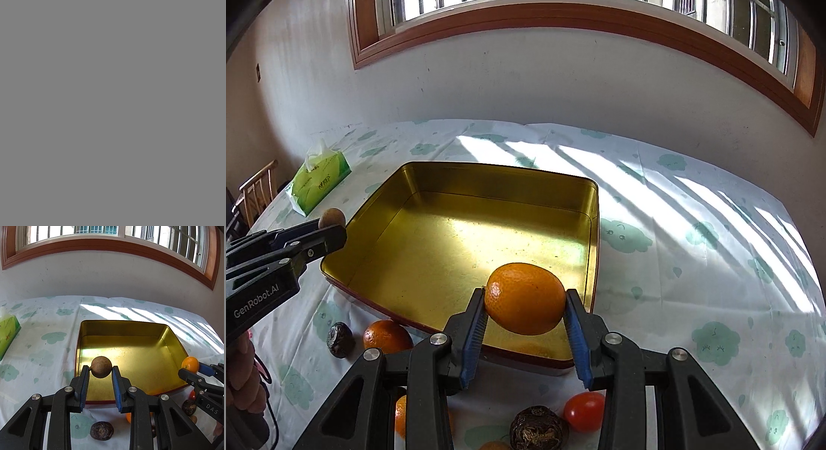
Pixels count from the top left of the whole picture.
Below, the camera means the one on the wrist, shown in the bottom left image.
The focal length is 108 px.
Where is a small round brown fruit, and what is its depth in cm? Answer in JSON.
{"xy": [101, 366], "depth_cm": 11.2}
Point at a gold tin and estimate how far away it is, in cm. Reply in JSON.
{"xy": [166, 337], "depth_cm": 26.7}
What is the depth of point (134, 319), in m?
0.349
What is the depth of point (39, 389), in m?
0.167
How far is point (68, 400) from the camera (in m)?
0.064
